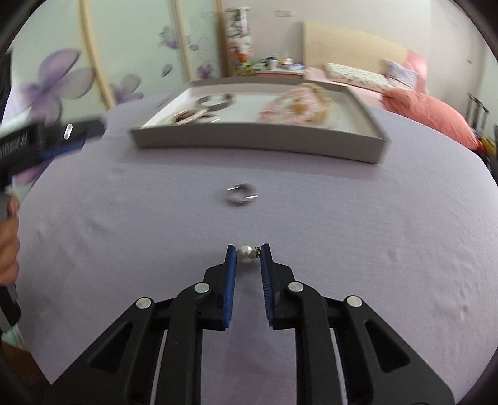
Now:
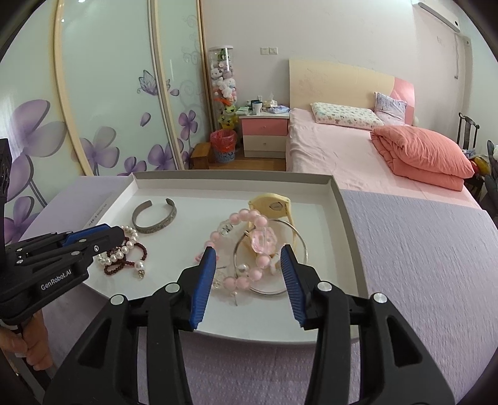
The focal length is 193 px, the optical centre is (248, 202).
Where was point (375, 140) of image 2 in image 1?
[385, 101]
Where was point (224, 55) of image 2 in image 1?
[240, 15]
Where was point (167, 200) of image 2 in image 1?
[225, 94]
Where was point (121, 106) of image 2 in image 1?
[145, 57]
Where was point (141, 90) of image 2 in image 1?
[163, 44]
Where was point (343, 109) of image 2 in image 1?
[356, 71]
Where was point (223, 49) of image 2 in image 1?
[239, 10]
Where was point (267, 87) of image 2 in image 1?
[282, 47]
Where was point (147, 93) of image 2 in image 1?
[168, 47]
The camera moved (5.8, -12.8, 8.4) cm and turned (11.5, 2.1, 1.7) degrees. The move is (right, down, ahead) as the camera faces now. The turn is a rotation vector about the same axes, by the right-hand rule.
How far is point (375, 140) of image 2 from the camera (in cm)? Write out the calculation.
In image 1: (385, 101)
Lens distortion: too large to triangulate
Depth by eye ≈ 112.0 cm
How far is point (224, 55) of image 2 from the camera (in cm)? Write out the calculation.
In image 1: (240, 15)
Lens distortion: too large to triangulate
Depth by eye ≈ 145.9 cm
